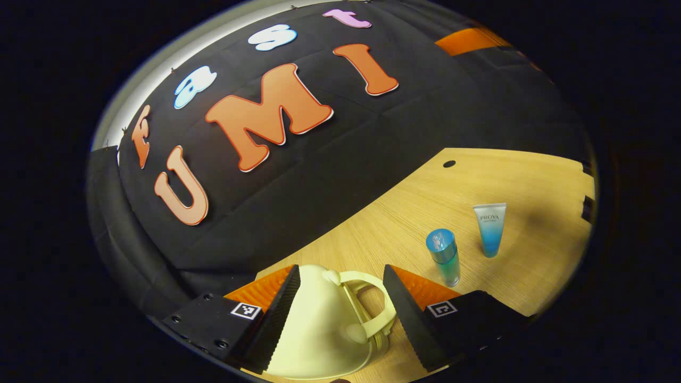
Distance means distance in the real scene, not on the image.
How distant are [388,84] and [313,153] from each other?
1.576ft

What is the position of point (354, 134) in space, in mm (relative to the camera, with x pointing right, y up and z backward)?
(55, 270, -631)

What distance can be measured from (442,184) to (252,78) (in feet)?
2.807

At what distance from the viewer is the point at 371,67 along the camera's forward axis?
524 mm

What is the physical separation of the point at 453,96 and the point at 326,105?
73.9cm

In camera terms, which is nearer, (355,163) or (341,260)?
(341,260)

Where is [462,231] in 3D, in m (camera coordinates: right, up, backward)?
(0.302, -0.102, -0.333)

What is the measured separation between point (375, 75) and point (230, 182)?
763 millimetres

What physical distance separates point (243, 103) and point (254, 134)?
150 millimetres

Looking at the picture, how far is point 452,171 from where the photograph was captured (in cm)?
57.0

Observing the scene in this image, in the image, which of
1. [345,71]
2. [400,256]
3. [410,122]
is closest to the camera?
[400,256]

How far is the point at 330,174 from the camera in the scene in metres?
0.653

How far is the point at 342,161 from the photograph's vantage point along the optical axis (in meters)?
0.651

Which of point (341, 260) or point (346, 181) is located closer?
point (341, 260)

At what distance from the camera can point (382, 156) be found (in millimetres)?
687

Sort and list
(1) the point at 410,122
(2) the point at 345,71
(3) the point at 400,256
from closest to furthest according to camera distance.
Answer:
1. (3) the point at 400,256
2. (2) the point at 345,71
3. (1) the point at 410,122

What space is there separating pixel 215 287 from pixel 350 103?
1.253 meters

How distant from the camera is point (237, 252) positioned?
637 mm

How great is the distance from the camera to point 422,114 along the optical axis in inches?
26.40

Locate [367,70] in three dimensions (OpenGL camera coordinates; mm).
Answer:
(116, 595, -525)

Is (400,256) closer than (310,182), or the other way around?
(400,256)

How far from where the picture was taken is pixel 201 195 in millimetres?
509

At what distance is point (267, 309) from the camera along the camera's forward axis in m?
0.070
